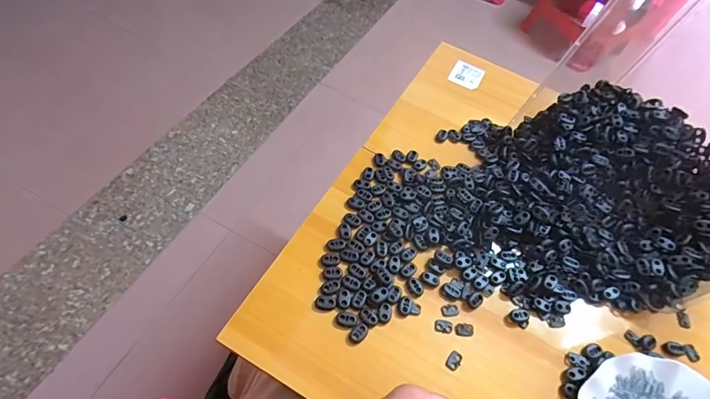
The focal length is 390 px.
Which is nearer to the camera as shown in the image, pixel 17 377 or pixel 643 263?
pixel 643 263

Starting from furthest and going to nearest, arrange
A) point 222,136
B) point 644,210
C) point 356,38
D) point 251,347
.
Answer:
point 356,38
point 222,136
point 644,210
point 251,347

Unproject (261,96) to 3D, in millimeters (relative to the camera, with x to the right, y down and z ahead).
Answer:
(-304, -336, 1278)

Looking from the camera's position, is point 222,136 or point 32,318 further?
point 222,136

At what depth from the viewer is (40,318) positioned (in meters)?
0.809

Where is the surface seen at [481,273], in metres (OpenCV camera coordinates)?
(0.145, 0.085, 0.450)

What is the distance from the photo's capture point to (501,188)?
505 mm

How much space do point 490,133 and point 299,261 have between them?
339 millimetres

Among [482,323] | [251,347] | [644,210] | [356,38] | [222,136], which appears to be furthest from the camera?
[356,38]

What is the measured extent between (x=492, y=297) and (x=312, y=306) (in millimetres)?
201

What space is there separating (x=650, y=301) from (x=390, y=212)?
0.310m

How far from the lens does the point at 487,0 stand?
183.0 centimetres

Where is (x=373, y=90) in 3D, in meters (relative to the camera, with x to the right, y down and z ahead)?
(0.061, -0.359, 1.297)

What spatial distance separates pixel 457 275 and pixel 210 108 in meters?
1.007

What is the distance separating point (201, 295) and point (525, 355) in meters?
0.731

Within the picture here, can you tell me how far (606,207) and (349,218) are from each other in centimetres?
32.9

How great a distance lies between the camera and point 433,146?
1.820ft

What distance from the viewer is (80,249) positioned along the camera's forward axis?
89.5cm

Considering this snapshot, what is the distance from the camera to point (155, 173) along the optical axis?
1051mm

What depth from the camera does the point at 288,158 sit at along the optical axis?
1.129 metres

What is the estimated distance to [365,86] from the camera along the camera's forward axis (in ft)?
4.293

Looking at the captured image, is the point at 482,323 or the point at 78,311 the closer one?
the point at 482,323

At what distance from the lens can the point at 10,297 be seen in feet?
2.726
